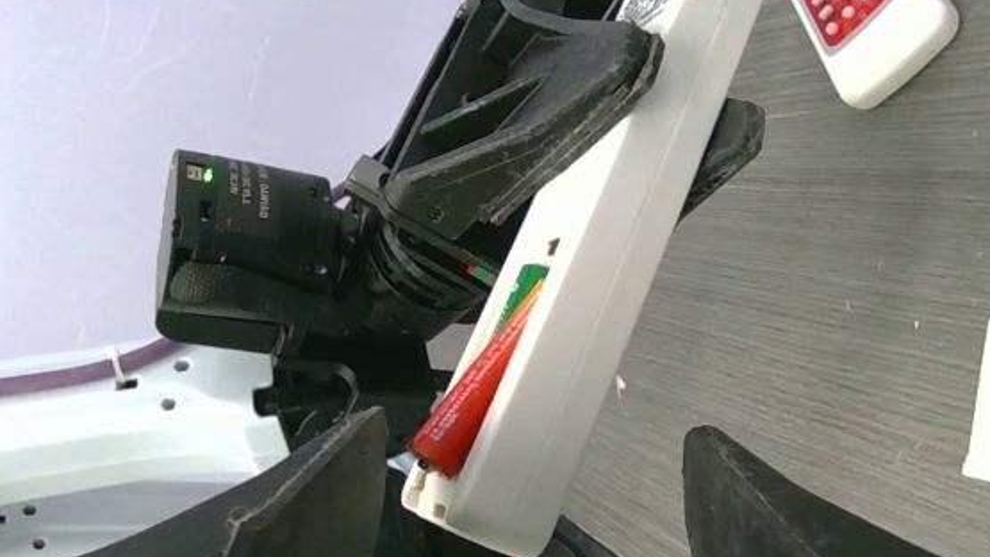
Prompt: What is the lateral distance, with direction, from the gripper tips to the red-orange battery at <445, 438>? Report lengths in inches. Leave out the unit. Positive means right.
Response: -0.6

Prompt: how far left-right is the remote at <874, 9> relative to the hand
Report lengths in inches. Leave out the unit. Use signs: + is right.
Response: 5.7

Prompt: Would the tool's pointing direction hit within 1.3 inches of the green battery at <534, 270>? (Y/N)
Response: Y.

